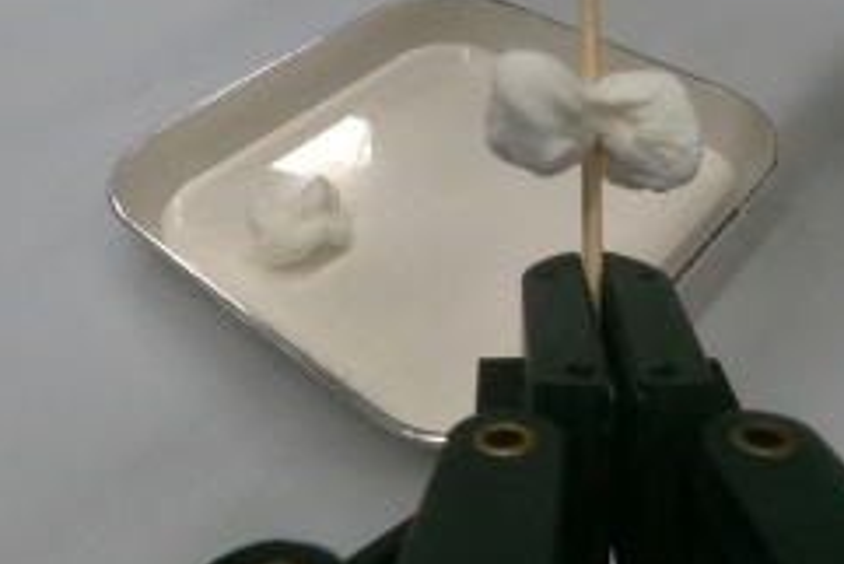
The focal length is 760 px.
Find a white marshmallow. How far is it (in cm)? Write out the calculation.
Position in the image: (295, 218)
Endpoints: (253, 233), (337, 198)
Span in pixels = √((337 - 253)² + (233 - 198)²) = 91 px
True span ≈ 2.4 cm
Depth = focal length × true span / span in pixels = 760 × 2.4 / 91 = 20.0 cm
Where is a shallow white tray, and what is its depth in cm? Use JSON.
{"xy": [400, 306], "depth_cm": 19.8}
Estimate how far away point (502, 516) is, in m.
0.061
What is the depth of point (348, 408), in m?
0.180
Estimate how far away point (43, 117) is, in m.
0.260
